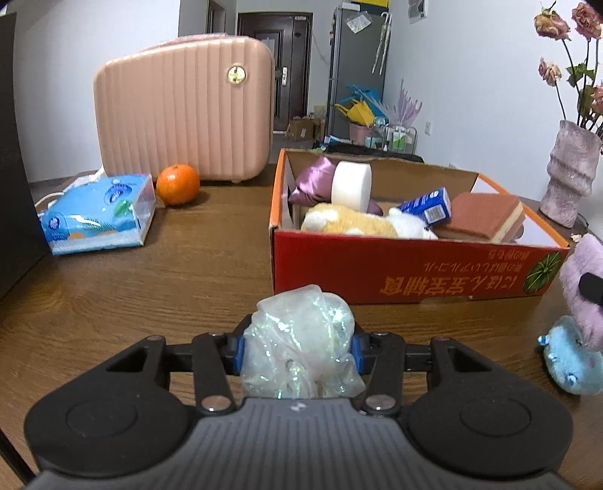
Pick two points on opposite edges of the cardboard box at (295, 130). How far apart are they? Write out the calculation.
Physical size ~ 40.3 cm
Edges: (286, 130), (314, 130)
Size in pixels = 314 - 286 = 28 px
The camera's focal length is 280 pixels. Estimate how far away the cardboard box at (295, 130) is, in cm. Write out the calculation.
Depth = focal length * physical size / size in pixels = 280 * 40.3 / 28 = 403.0 cm
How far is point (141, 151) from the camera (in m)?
0.380
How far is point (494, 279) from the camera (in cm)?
21.8
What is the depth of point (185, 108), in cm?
34.9
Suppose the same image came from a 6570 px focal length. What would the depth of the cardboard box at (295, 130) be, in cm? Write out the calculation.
Depth = focal length * physical size / size in pixels = 6570 * 40.3 / 28 = 9456.1 cm
